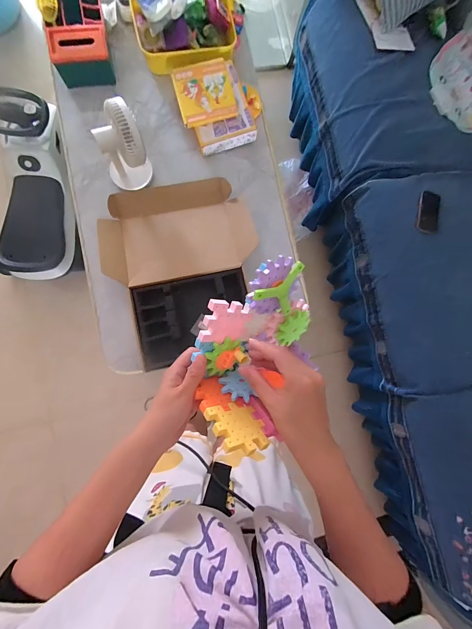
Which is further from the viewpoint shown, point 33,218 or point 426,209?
point 33,218

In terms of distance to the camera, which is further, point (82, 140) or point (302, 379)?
point (82, 140)

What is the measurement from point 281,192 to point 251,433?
89.6 centimetres

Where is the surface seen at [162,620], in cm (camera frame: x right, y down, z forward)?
(-4.9, 20.6, 18.8)

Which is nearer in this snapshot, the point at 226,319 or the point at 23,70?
the point at 226,319

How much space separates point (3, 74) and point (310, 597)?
1.850m

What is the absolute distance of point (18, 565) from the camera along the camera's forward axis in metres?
0.275

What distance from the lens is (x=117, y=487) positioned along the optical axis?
0.305m

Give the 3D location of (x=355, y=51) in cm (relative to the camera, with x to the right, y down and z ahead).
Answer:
(42.7, -94.2, 100.0)

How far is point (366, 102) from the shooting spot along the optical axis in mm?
974

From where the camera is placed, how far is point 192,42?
927 millimetres

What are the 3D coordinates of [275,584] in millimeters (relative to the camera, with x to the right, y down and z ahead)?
(30, 207, 214)

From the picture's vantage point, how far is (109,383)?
1330 mm

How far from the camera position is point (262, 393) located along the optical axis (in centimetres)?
31.2

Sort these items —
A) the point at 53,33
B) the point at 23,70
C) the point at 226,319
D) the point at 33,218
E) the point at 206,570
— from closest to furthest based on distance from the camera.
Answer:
the point at 206,570, the point at 226,319, the point at 53,33, the point at 33,218, the point at 23,70

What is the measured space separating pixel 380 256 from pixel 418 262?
155 millimetres

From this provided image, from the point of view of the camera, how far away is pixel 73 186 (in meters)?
0.915

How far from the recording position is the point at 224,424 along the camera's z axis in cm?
31.3

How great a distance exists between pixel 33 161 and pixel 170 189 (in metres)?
0.590

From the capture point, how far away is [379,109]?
3.146ft

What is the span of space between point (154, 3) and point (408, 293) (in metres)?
1.242

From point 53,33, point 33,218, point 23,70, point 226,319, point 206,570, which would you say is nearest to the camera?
point 206,570

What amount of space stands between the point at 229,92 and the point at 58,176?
713mm
